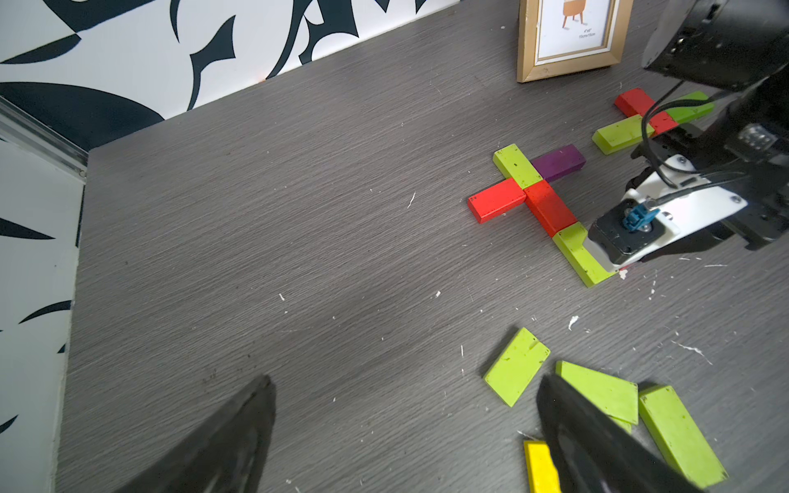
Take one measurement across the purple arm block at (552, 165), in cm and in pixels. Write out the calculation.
Physical size ≈ 5.6 cm
Endpoints: (538, 172), (580, 153)
Apparent size = √((580 - 538)² + (172 - 153)²) = 46 px
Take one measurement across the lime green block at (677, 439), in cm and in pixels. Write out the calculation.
Physical size ≈ 3.3 cm
Endpoints: (660, 450), (697, 427)
Apparent size = √((697 - 660)² + (450 - 427)²) = 44 px
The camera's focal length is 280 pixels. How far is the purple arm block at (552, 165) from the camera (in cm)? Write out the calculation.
Depth = focal length × physical size / apparent size = 280 × 5.6 / 46 = 34.1 cm
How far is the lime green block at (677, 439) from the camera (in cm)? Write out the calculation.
Depth = focal length × physical size / apparent size = 280 × 3.3 / 44 = 21.0 cm
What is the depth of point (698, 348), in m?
0.250
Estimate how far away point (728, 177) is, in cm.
18.3
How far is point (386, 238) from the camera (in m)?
0.329
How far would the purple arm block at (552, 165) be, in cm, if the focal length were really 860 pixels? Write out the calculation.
Depth = focal length × physical size / apparent size = 860 × 5.6 / 46 = 104.7 cm
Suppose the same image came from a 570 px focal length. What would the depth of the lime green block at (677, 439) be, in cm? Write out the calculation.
Depth = focal length × physical size / apparent size = 570 × 3.3 / 44 = 42.8 cm
